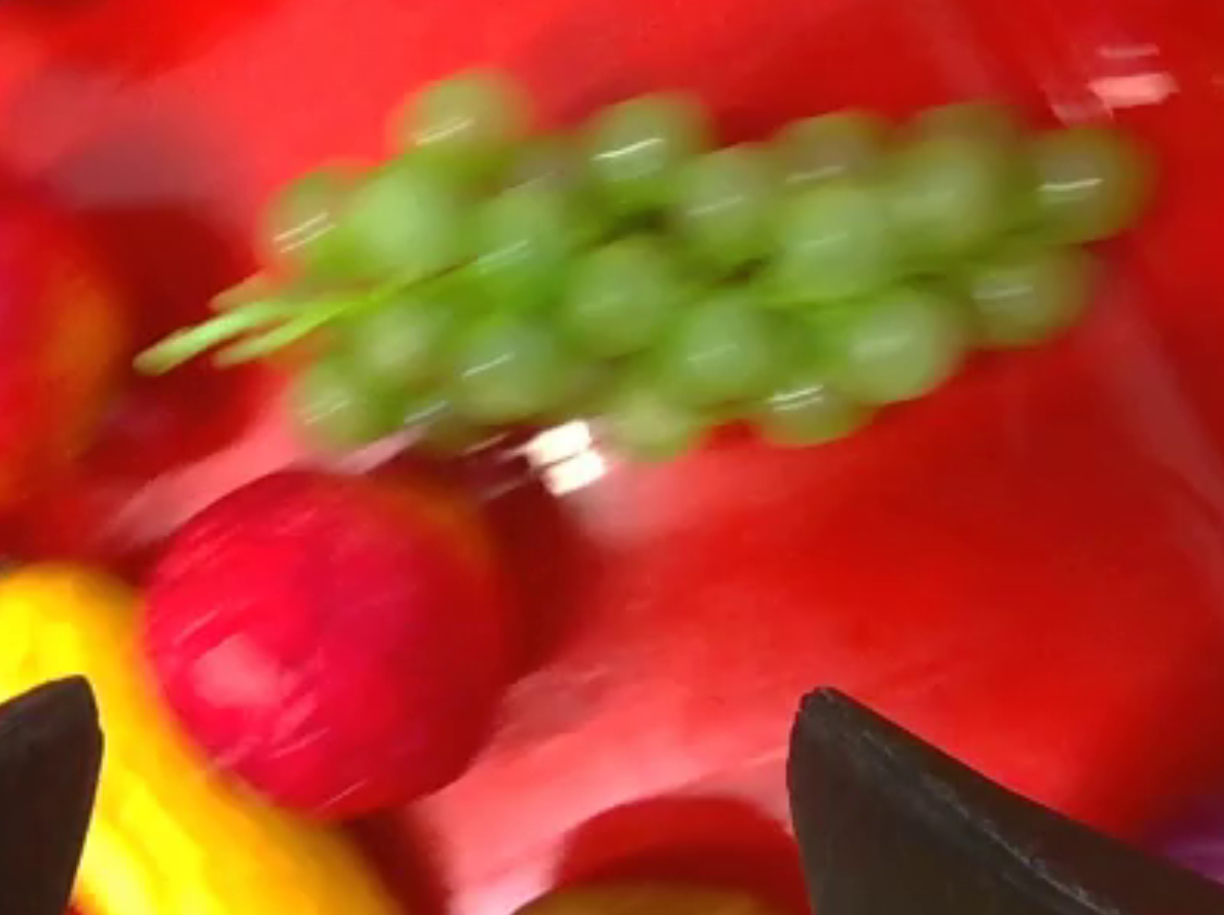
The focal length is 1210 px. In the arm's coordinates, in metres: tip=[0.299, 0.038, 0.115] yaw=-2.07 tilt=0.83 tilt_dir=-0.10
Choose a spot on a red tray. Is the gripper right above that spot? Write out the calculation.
Red tray: pixel (1126, 565)
Spot straight below the gripper: (652, 600)
Error right in the image ≈ 0.084 m
Error up in the image ≈ 0.011 m
Image right, in the arm's axes = (cos(yaw), sin(yaw)) = (cos(-2.07), sin(-2.07)) = (-0.479, -0.878)
Image up, in the arm's axes = (-sin(yaw), cos(yaw)) = (0.878, -0.479)
Move = error right × image right + error up × image up = 0.084 × (-0.479, -0.878) + 0.011 × (0.878, -0.479) = (-0.031, -0.079) m
New position = tip + move = (0.299, 0.038) + (-0.031, -0.079) = (0.268, -0.041) m
Distance to move = √((-0.031)² + (-0.079)²) = 0.085 m
Lined up (within 0.02 m)? 0.085 ≥ 0.02, so no
